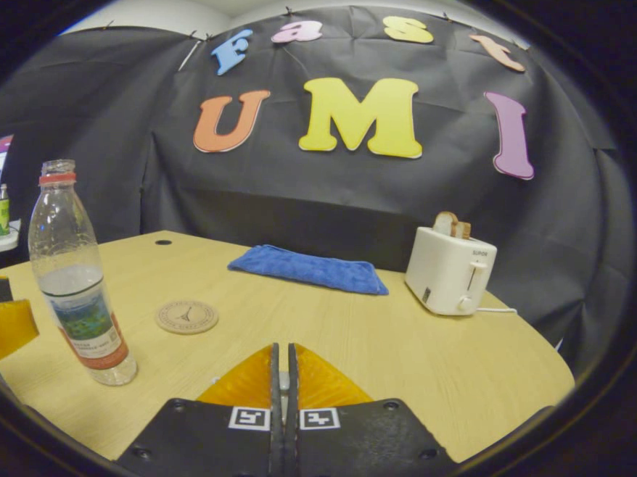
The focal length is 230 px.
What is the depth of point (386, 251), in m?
0.603
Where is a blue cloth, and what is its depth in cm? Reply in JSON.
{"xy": [350, 276], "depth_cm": 51.3}
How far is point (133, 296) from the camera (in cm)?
32.8
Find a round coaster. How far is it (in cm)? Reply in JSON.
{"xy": [186, 317], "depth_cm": 29.6}
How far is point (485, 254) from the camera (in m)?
0.298
